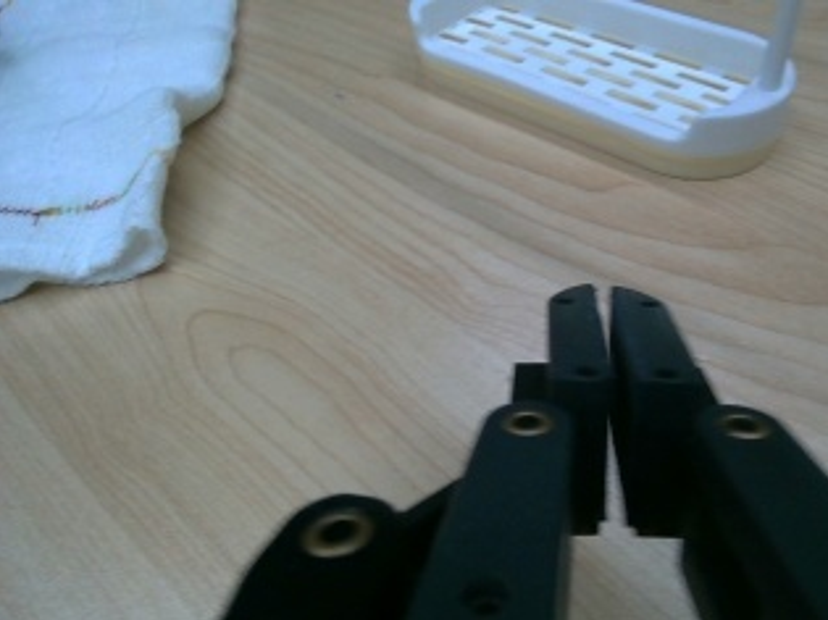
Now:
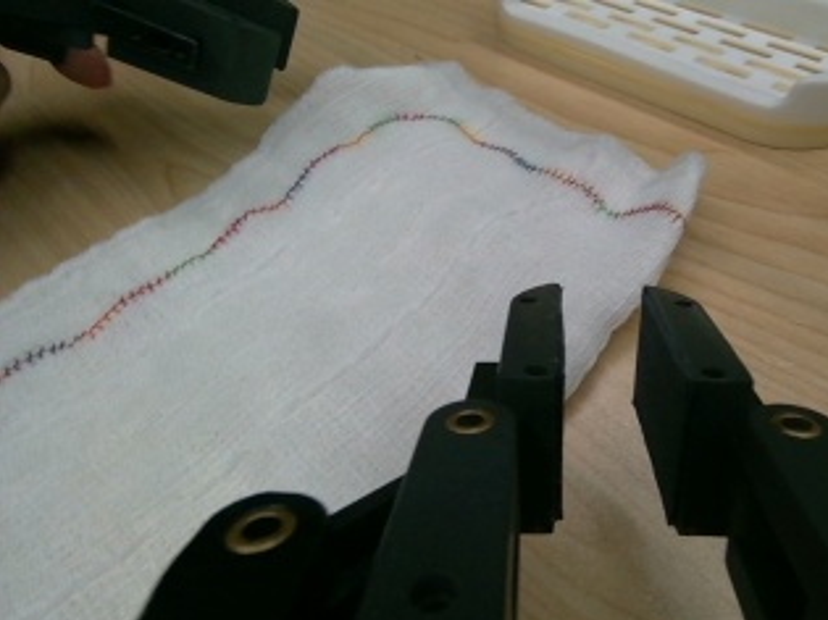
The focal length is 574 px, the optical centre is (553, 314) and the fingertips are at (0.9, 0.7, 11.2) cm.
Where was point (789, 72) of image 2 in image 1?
[695, 103]
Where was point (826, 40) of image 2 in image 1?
[731, 69]
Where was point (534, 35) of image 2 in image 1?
[453, 72]
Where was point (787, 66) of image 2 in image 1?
[693, 97]
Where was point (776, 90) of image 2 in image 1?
[682, 123]
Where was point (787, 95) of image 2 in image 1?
[690, 130]
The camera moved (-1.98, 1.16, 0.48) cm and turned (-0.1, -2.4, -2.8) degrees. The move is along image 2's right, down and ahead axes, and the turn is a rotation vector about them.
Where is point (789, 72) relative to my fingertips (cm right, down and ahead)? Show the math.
Match in image 1: (695, 103)
Lens distortion: small
With the camera's turn undone = (695, 103) rotated by (0.1, 2.4, 2.8) degrees = (731, 107)
Disparity in x = 731 - 789 = -58 px
Pixels from centre = 731 - 553 = 178 px
Depth = (focal length * move right - pixels from centre * move ahead) / disparity = (574 * (-1.98) - 178 * 0.48) / (-58) = (-1136.52 - 85.44) / (-58) = -1221.96 / (-58) = 21.1 cm
Right of the camera ~ 8.8 cm
Down from the camera ~ -9.1 cm
Offset = (right, down, depth) - fingertips = (8.8, -9.1, 21.1) - (0.9, 0.7, 11.2) = (7.9, -9.8, 9.9) cm
Between the fingers? no
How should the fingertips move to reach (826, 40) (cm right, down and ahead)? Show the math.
Match in image 1: (731, 69)
Lens distortion: small
With the camera's turn undone = (731, 69) rotated by (0.1, 2.4, 2.8) degrees = (770, 74)
Disparity in x = 770 - 826 = -56 px
Pixels from centre = 770 - 553 = 217 px
Depth = (focal length * move right - pixels from centre * move ahead) / disparity = (574 * (-1.98) - 217 * 0.48) / (-56) = (-1136.52 - 104.16) / (-56) = -1240.68 / (-56) = 22.2 cm
Right of the camera ~ 10.6 cm
Down from the camera ~ -10.7 cm
Offset = (right, down, depth) - fingertips = (10.6, -10.7, 22.2) - (0.9, 0.7, 11.2) = (9.7, -11.4, 11.0) cm
Between the fingers? no
